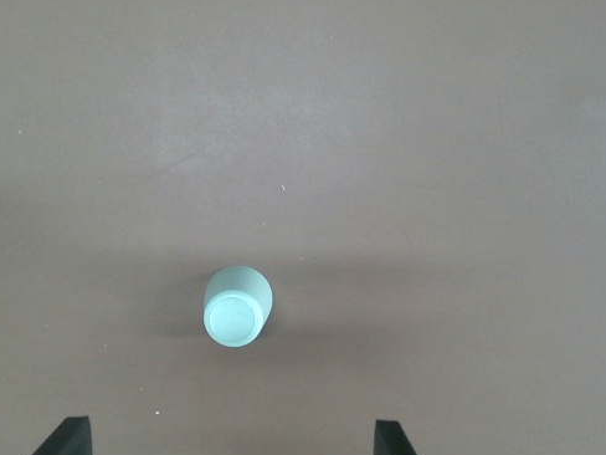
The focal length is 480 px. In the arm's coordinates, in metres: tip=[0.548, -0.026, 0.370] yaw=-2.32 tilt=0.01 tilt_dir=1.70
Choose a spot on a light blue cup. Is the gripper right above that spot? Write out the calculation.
Light blue cup: at (237, 301)
Where the gripper would land: (260, 267)
Offset right in the image ≈ -0.020 m
Offset up in the image ≈ -0.020 m
Image right, in the arm's axes = (cos(yaw), sin(yaw)) = (cos(-2.32), sin(-2.32)) = (-0.681, -0.732)
Image up, in the arm's axes = (-sin(yaw), cos(yaw)) = (0.732, -0.681)
Move = offset right × image right + offset up × image up = -0.020 × (-0.681, -0.732) + (-0.020) × (0.732, -0.681) = (-0.001, 0.028) m
Target = tip + move = (0.548, -0.026) + (-0.001, 0.028) = (0.547, 0.002) m
Length of the move = √((-0.001)² + 0.028²) = 0.028 m
Lined up (within 0.02 m)? 0.028 ≥ 0.02, so no
